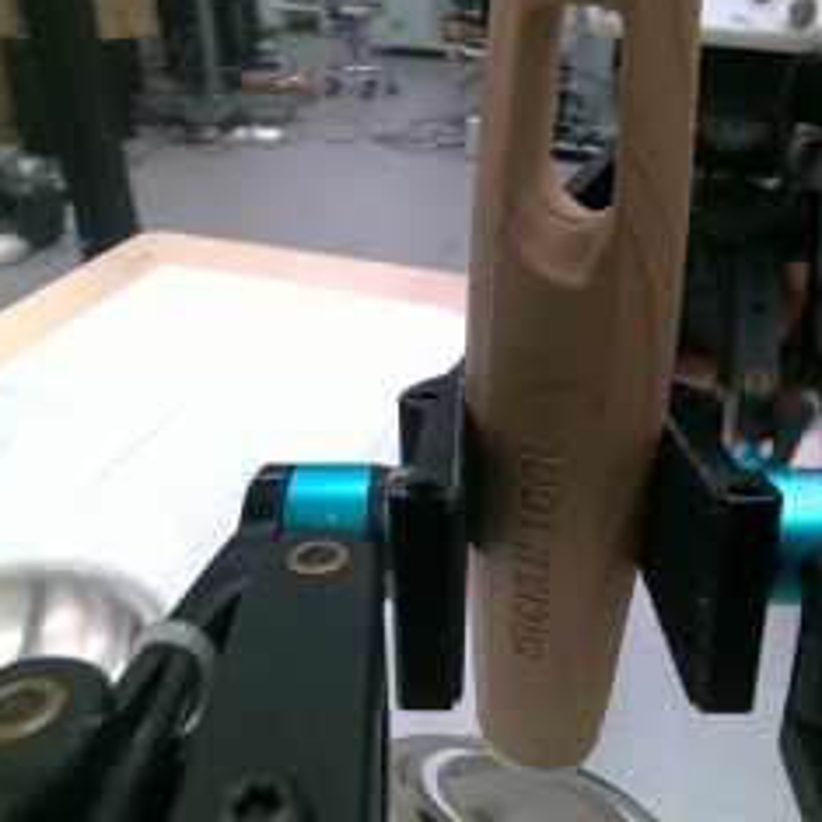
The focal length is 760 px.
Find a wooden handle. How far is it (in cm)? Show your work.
Location: (575, 271)
Edge pixels: (468, 366), (670, 379)
Span in the image = √((670 - 468)² + (379 - 366)²) = 202 px
Real span ≈ 2.4 cm
Depth = focal length × real span / span in the image = 760 × 2.4 / 202 = 9.0 cm
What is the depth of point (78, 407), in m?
0.444
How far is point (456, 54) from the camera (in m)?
4.722
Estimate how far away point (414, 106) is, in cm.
374.4
